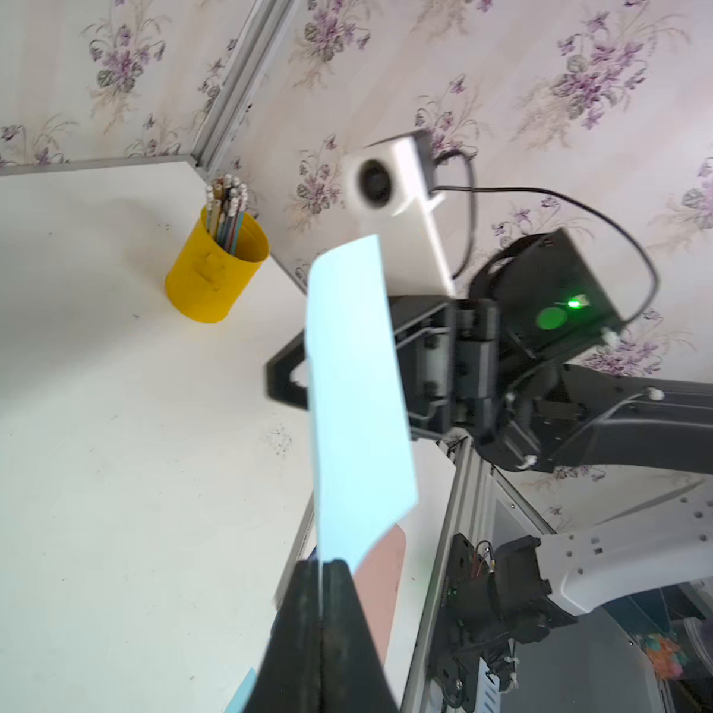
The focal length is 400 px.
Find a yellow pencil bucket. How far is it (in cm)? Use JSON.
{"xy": [207, 278], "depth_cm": 47.9}
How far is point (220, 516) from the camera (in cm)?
41.2
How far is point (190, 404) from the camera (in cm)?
45.7
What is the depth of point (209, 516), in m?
0.405
